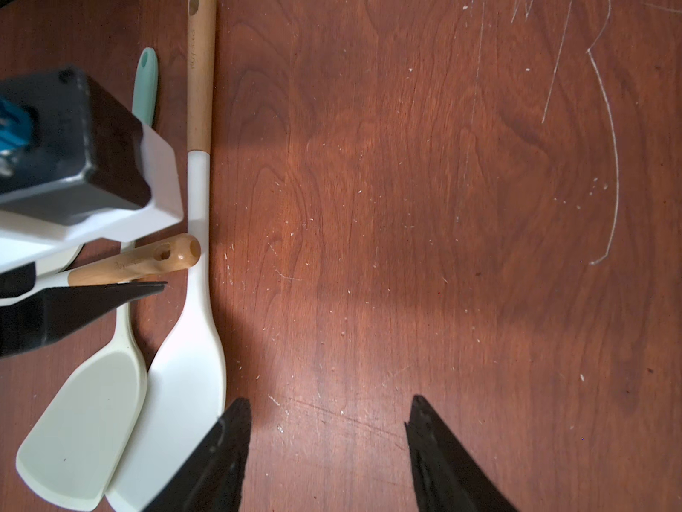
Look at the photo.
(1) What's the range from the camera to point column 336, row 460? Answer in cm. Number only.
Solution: 18.8
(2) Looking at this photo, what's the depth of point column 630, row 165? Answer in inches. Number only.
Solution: 6.3
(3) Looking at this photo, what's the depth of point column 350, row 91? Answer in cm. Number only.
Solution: 19.3
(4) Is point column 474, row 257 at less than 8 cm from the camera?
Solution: no
